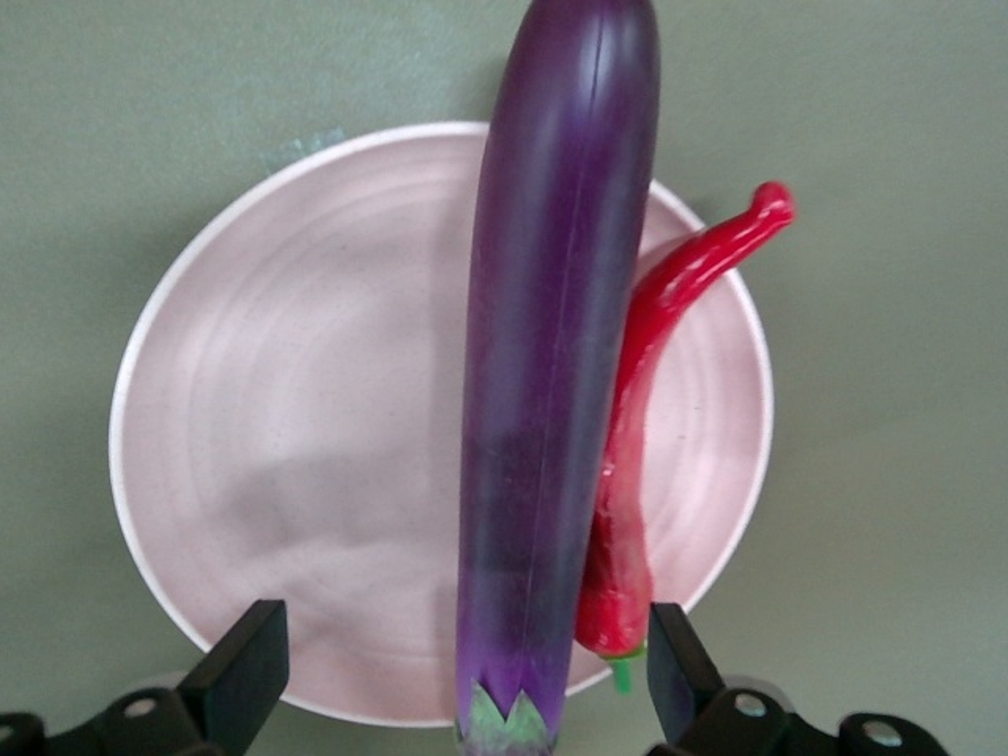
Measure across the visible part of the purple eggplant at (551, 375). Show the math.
Actual span ≈ 3.7 cm
Edge pixels: (467, 362), (613, 386)
Span in the image = √((613 − 467)² + (386 − 362)²) = 148 px
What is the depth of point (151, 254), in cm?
17.2
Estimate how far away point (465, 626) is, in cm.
18.1
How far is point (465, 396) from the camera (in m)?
0.161
